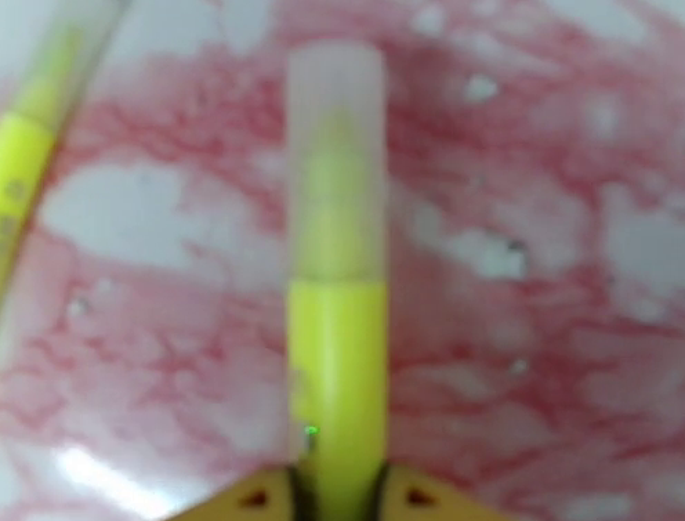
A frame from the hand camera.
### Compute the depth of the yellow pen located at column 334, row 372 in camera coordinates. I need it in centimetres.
approximately 8.3 centimeters

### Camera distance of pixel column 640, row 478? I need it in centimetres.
approximately 11.2 centimeters

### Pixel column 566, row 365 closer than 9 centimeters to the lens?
no

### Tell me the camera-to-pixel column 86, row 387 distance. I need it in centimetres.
approximately 12.1 centimeters

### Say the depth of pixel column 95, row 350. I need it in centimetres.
approximately 12.1 centimeters

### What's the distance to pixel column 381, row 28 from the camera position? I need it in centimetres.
approximately 12.2 centimeters

